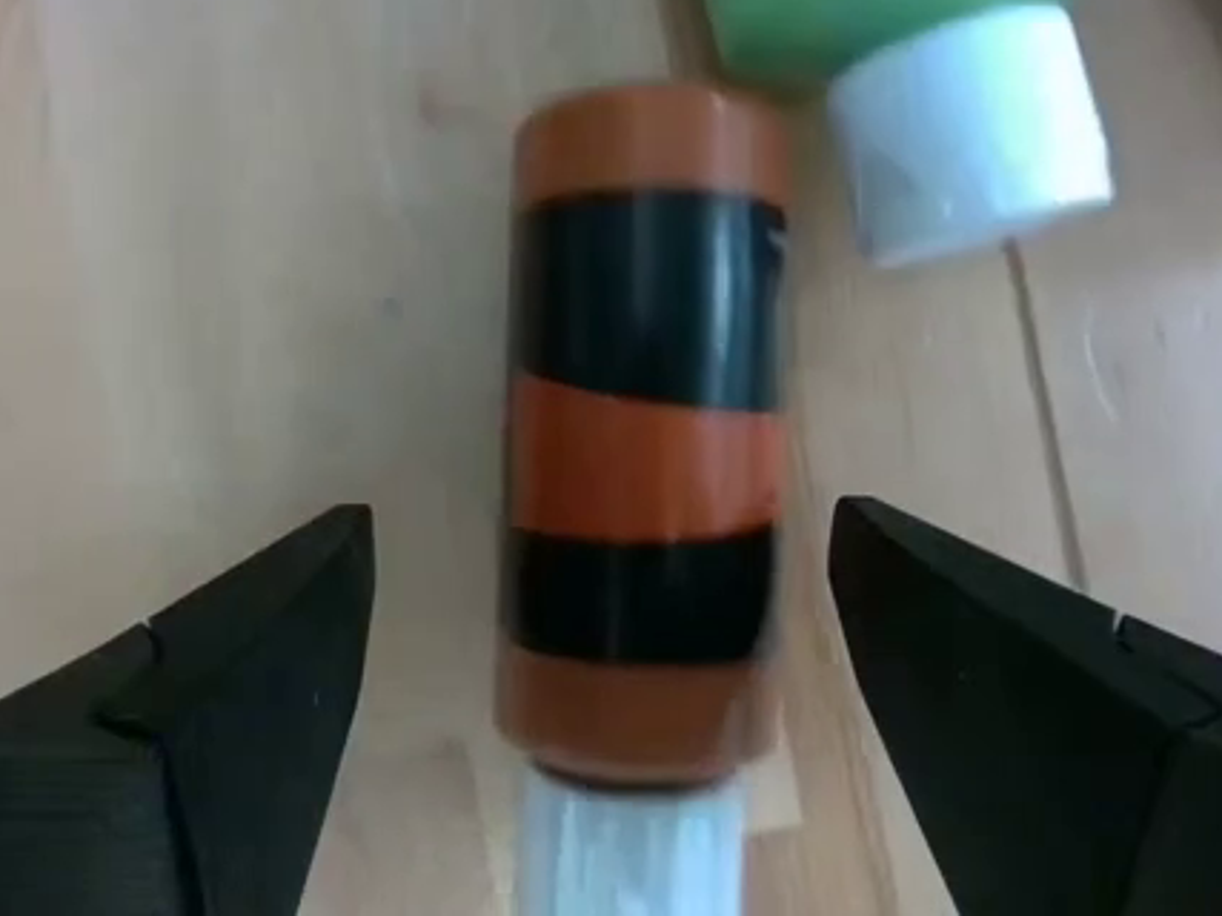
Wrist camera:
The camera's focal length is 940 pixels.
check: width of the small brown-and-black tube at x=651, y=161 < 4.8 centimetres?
Yes
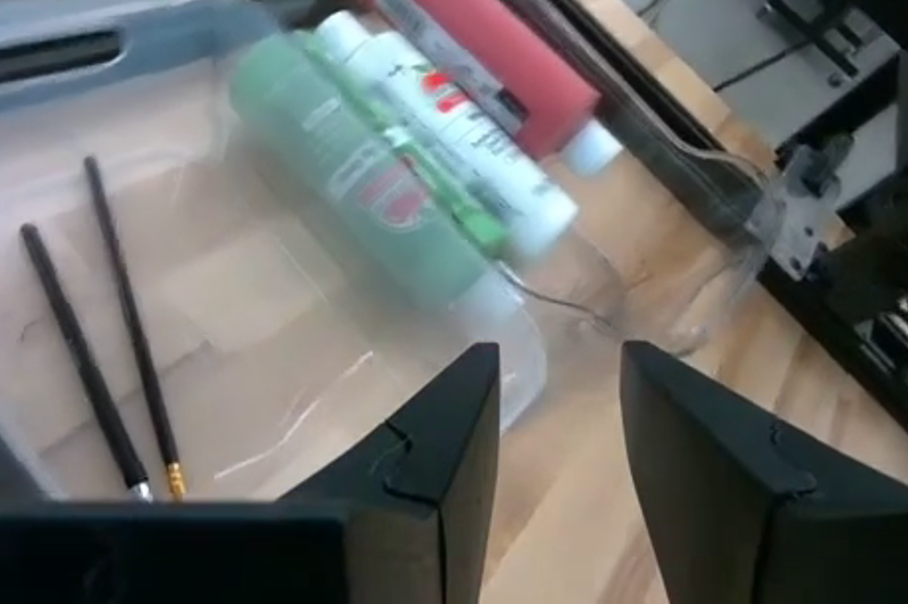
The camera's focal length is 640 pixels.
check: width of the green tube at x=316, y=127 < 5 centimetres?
Yes
